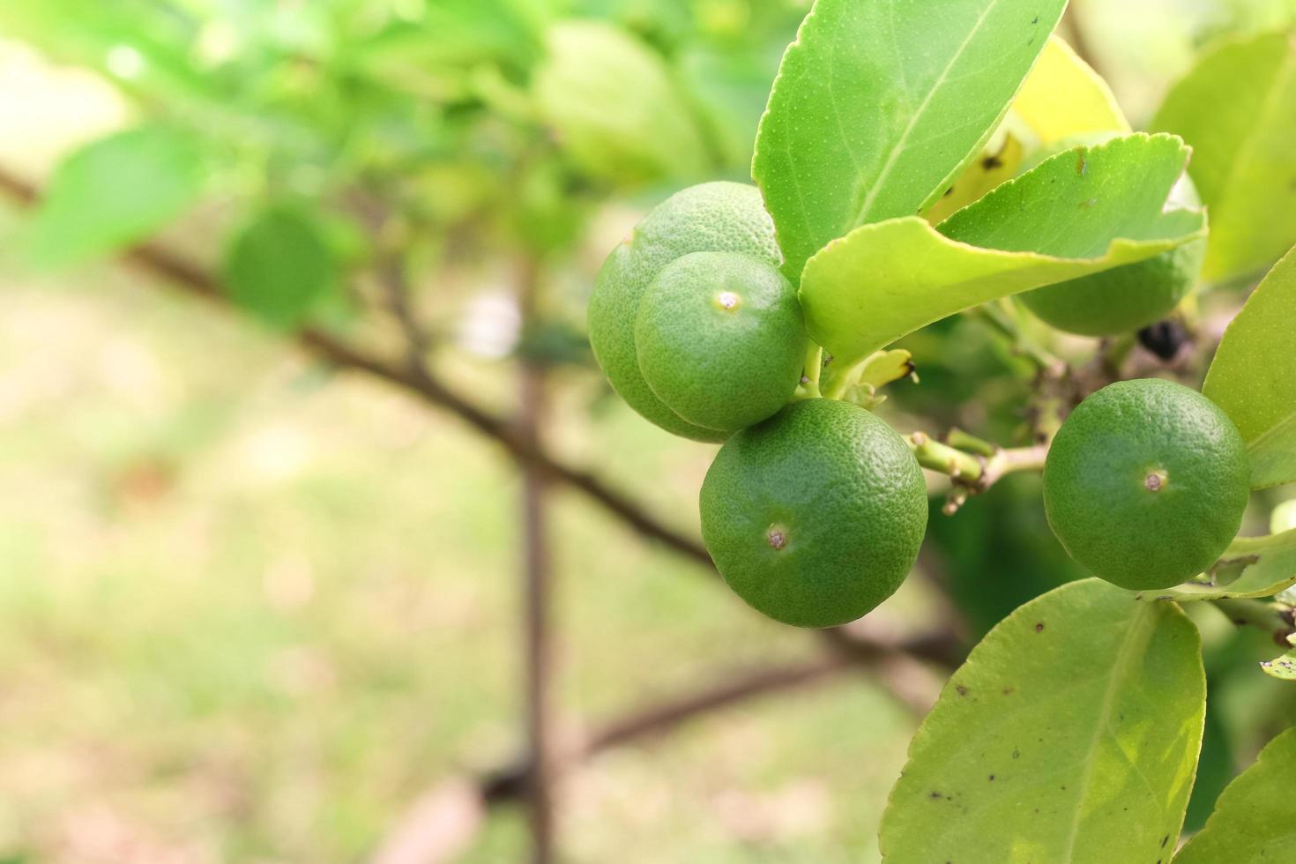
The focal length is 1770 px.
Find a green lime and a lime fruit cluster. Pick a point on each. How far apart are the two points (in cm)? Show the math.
Green lime: at (648, 258), depth ≈ 31.0 cm
Lime fruit cluster: at (738, 389), depth ≈ 28.9 cm
Offset in the image plane ≈ 2.8 cm
Depth offset = 31.0 - 28.9 = 2.1 cm
Straight-line distance = √(offset in the image plane² + depth offset²) = √(2.8² + 2.1²) = 3.5 cm
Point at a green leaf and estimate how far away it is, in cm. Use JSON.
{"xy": [1000, 243], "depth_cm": 29.3}
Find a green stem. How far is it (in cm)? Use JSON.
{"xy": [976, 463], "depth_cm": 32.9}
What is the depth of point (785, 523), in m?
0.29
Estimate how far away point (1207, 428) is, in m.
0.29
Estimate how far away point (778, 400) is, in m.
0.30
